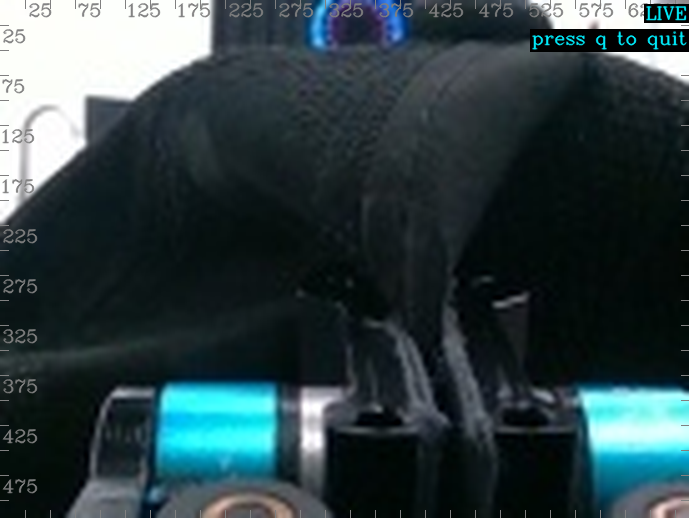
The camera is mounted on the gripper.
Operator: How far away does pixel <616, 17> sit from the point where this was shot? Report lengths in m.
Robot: It's roughly 6.17 m from the lens.
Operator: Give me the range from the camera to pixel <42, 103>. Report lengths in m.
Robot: Approximately 3.64 m.
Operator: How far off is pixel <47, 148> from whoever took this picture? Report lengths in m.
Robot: Close to 3.65 m.
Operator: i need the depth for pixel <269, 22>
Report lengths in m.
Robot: The depth is 1.27 m.
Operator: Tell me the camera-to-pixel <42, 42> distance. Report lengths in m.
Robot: That's 3.63 m.
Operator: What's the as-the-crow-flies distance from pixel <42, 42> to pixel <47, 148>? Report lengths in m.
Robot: 0.35 m
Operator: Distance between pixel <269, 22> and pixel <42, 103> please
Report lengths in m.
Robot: Close to 2.56 m.
